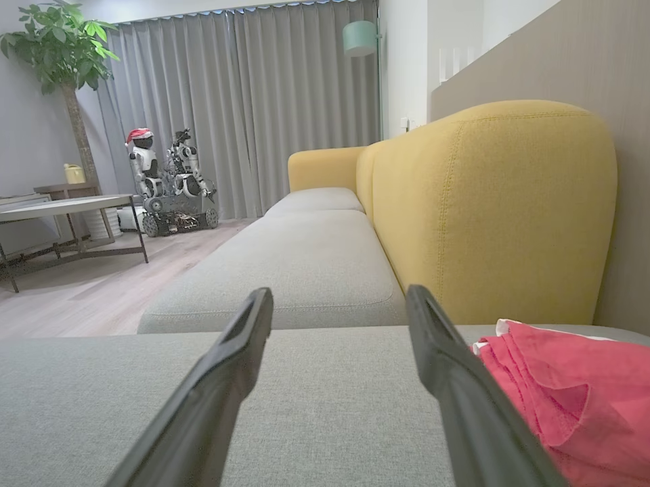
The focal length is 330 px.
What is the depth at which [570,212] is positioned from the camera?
0.51m

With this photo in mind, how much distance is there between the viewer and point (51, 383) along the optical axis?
1.244 feet

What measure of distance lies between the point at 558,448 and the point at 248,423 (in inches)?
9.24

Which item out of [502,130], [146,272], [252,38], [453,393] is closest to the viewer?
[453,393]

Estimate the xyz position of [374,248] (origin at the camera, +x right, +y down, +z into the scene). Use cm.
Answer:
(14.7, 1.5, 97.7)

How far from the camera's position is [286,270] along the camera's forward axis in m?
0.77

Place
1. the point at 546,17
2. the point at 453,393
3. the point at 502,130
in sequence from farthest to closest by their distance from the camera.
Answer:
the point at 546,17 > the point at 502,130 > the point at 453,393

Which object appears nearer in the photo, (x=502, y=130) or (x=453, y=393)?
(x=453, y=393)

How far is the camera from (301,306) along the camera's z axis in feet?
2.12

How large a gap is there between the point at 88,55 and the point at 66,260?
1734 millimetres

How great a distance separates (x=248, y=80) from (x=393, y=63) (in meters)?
1.63

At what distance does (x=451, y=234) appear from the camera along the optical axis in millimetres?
548

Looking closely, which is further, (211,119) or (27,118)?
(211,119)

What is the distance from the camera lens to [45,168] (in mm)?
2828

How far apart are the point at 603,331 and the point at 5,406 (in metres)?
0.74

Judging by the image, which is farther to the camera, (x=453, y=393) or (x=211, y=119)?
(x=211, y=119)

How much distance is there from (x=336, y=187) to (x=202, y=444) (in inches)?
114.21

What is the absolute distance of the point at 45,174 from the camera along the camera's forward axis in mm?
2820

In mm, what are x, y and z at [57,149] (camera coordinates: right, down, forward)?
(-2318, -811, 2968)

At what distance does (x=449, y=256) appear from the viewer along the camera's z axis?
558 millimetres

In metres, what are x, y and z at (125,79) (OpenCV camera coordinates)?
(-2.084, -1.716, 3.642)

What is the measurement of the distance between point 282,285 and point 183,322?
20.4cm

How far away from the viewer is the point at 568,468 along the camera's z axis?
0.572 feet
